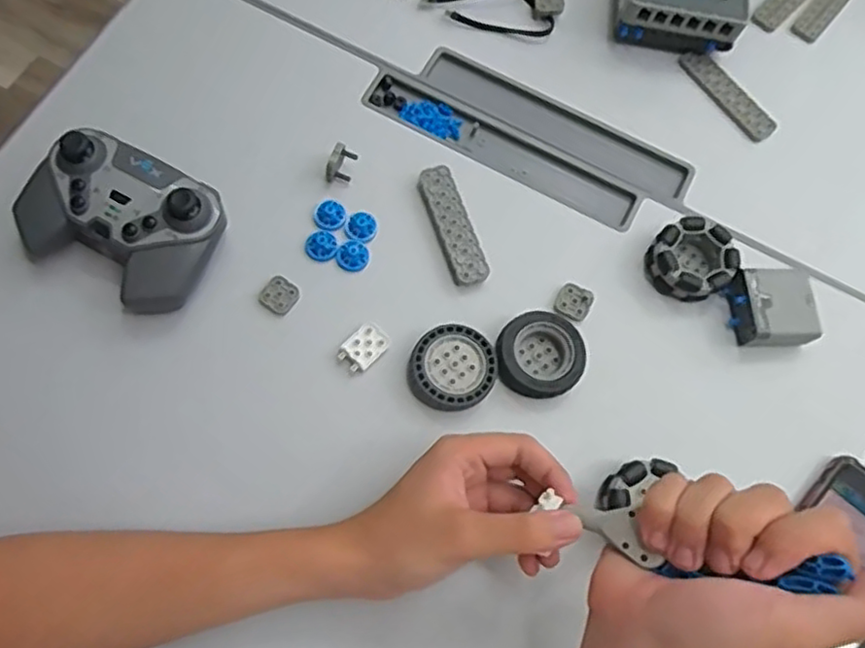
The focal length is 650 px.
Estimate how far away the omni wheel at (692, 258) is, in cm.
50.1
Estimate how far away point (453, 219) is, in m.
0.502
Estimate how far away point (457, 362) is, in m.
0.462
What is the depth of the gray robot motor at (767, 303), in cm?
49.1
